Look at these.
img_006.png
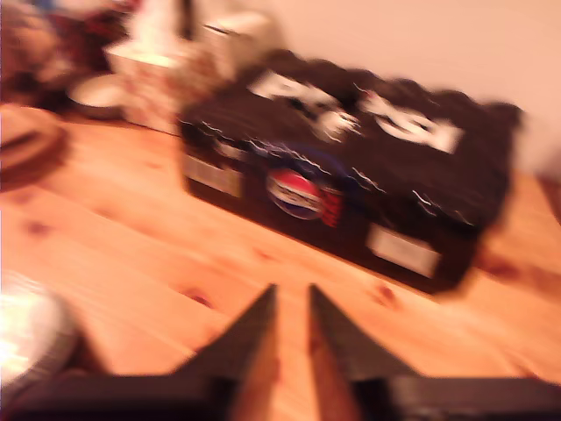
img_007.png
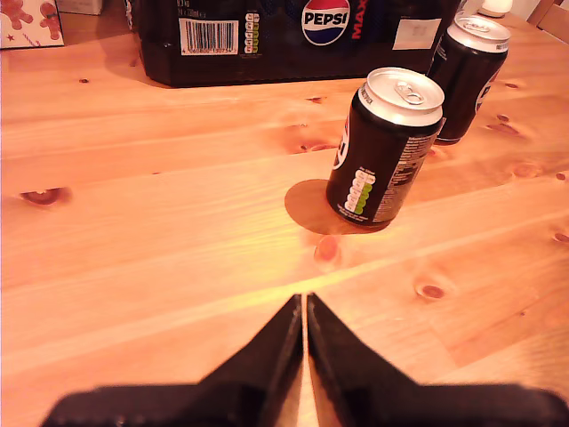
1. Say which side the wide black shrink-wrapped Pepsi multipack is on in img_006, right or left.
Right.
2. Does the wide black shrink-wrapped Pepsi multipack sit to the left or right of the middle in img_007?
Left.
